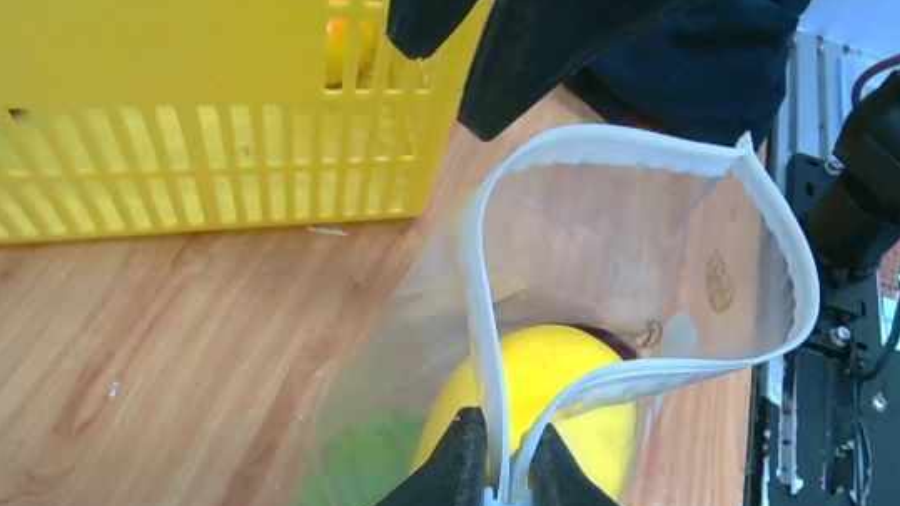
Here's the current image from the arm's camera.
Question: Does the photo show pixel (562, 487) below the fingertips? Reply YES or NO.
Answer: YES

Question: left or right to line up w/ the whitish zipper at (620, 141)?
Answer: right

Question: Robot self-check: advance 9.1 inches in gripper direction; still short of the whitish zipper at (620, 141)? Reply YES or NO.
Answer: NO

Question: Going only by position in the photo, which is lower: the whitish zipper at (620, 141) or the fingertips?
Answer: the fingertips

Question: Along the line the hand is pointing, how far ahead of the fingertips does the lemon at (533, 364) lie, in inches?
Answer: 1.8

